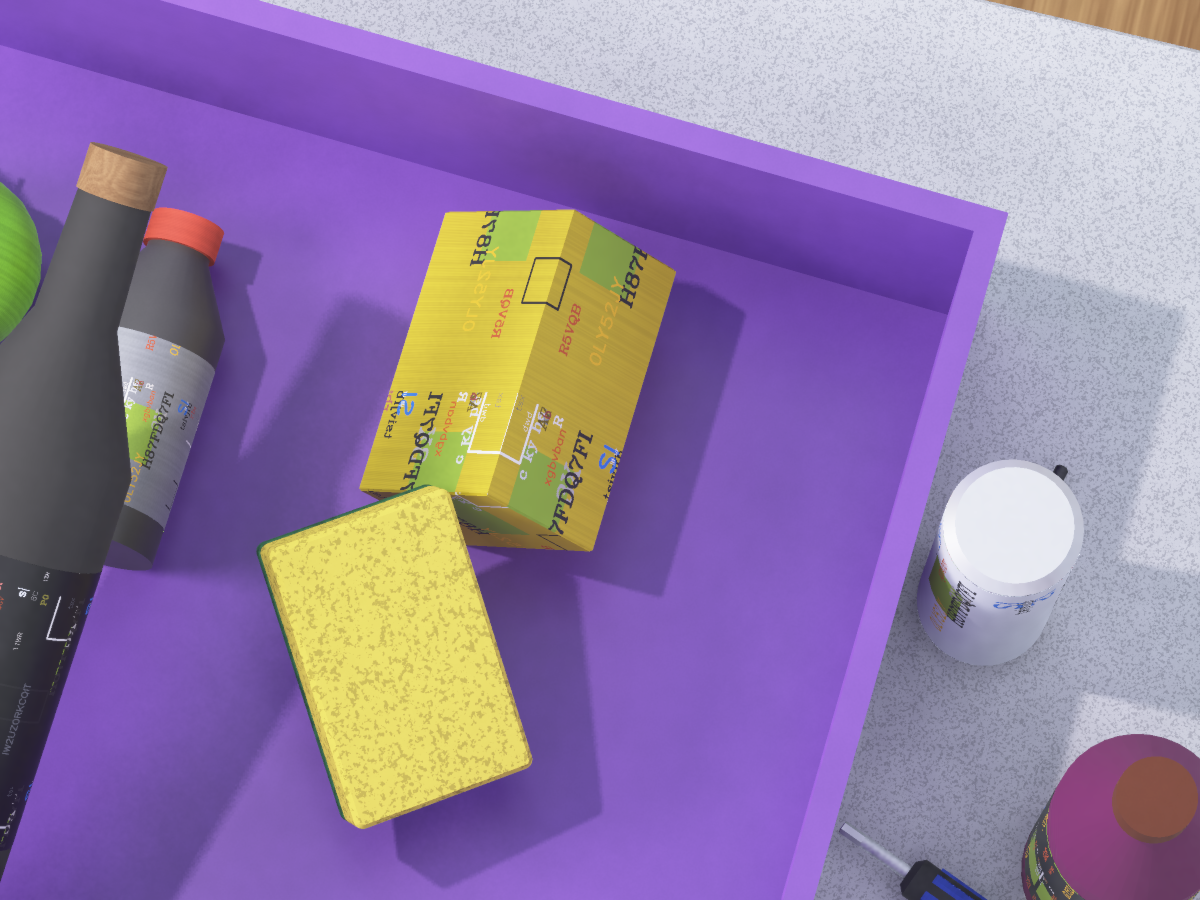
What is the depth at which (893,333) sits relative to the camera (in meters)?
2.049

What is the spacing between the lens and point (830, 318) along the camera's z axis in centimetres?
205.0

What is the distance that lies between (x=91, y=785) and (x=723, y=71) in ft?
1.286

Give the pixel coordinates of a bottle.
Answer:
(1119, 826)

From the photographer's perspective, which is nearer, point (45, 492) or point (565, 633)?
point (45, 492)

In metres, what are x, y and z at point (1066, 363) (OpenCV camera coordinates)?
(0.190, -0.035, 2.051)

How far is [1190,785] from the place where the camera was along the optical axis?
1841 millimetres

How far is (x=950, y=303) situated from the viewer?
2.036 metres

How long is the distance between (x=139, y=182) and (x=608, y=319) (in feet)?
0.706

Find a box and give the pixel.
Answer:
(521, 375)

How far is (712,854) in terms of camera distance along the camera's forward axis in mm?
1994

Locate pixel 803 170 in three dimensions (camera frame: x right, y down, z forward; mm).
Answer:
(78, -108, 1943)

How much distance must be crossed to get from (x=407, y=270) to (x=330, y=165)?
55 millimetres

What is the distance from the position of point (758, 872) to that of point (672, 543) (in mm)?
138

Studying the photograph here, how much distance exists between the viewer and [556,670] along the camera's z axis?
201.2 cm

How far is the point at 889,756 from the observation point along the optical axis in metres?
2.009

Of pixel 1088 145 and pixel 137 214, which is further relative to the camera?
pixel 1088 145

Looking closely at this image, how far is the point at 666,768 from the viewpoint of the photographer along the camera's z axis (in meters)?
2.003
